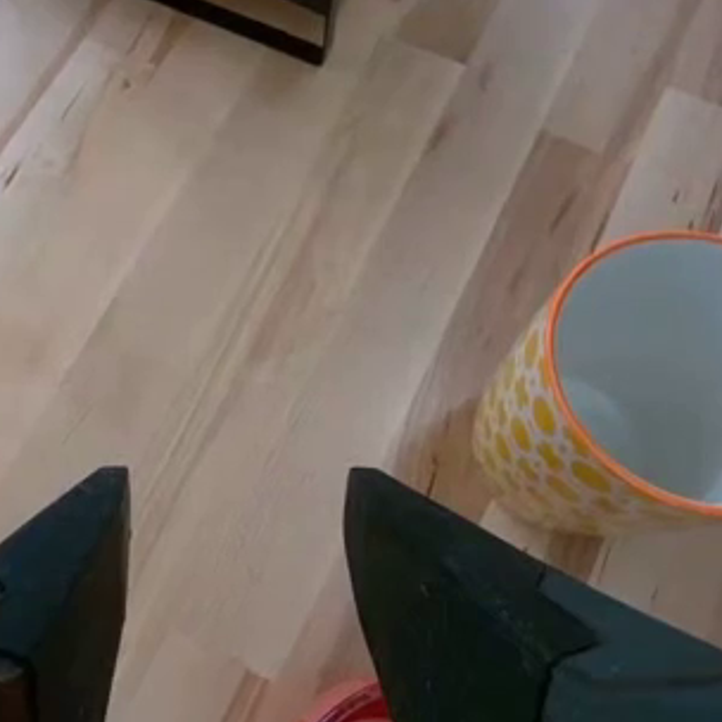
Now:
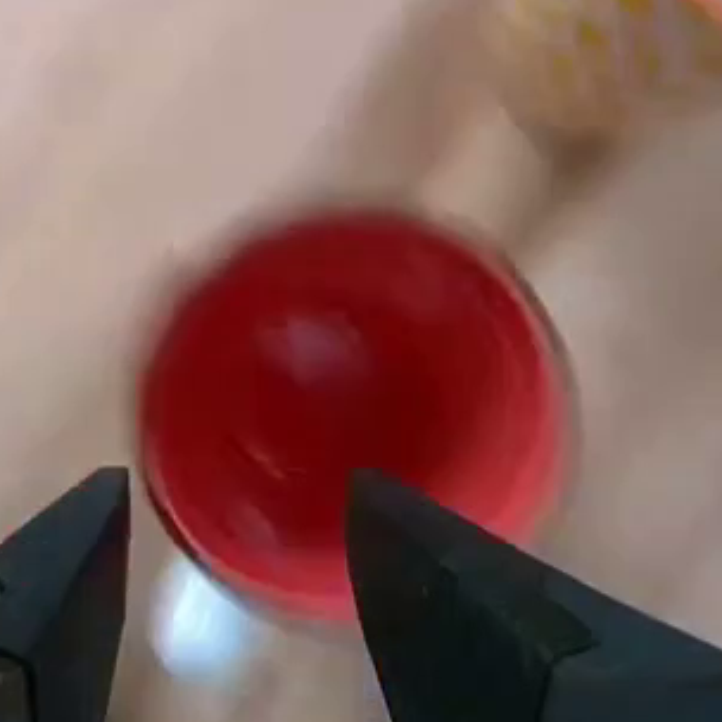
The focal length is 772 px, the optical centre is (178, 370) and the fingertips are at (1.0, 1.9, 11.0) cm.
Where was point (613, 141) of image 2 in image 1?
[597, 537]
